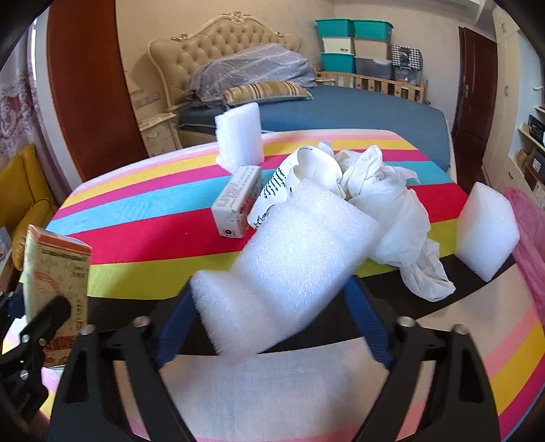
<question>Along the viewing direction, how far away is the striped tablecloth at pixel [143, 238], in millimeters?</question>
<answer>202 mm</answer>
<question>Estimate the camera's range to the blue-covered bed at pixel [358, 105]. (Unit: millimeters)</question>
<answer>1069 mm</answer>
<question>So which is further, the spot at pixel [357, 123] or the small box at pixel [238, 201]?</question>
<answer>the spot at pixel [357, 123]</answer>
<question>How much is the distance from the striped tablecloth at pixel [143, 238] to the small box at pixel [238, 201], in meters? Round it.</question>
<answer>0.13 m</answer>
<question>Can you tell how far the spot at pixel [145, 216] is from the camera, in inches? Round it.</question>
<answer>9 in</answer>
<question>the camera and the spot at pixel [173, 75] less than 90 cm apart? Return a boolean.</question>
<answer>false</answer>
